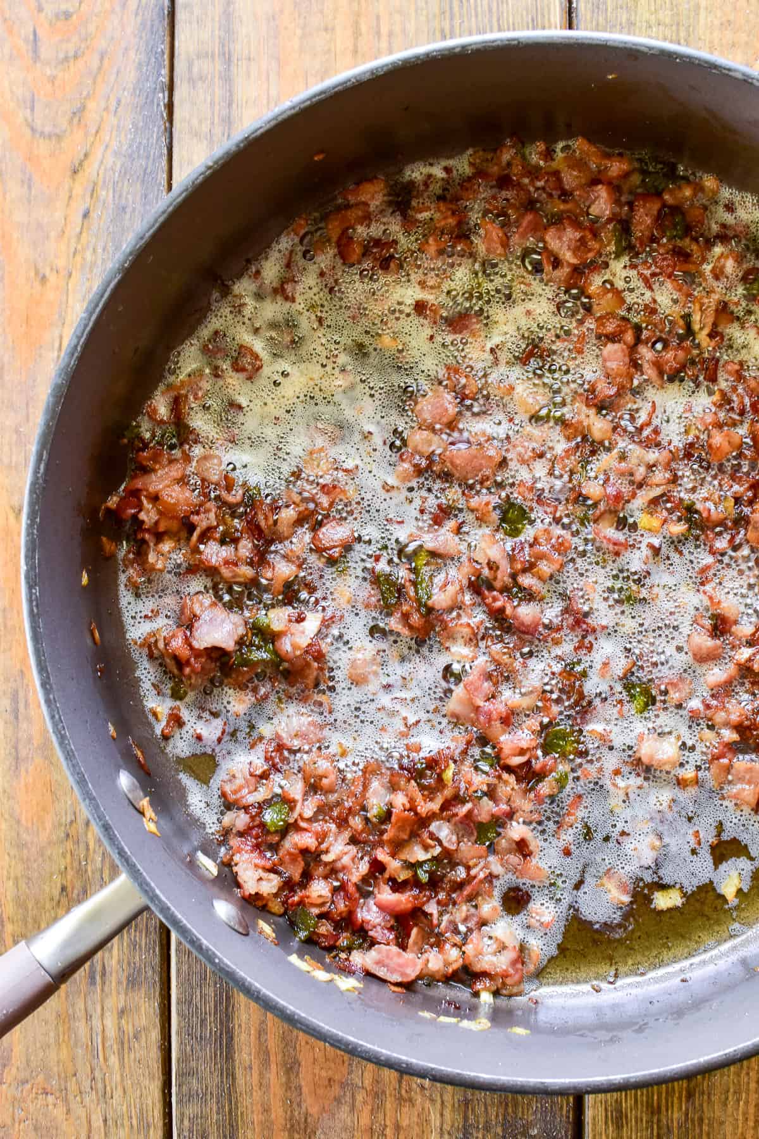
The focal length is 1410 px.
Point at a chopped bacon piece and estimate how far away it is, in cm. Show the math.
Pixel: (388, 964)
Edges: (351, 955), (420, 970)
Apparent size = √((420 − 351)² + (970 − 955)²) = 71 px
Real size ≈ 2.0 cm
Depth = focal length × real size / apparent size = 1410 × 2.0 / 71 = 39.7 cm
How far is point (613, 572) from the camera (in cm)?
41.2
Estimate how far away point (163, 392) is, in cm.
41.0
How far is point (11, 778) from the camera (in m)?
0.396
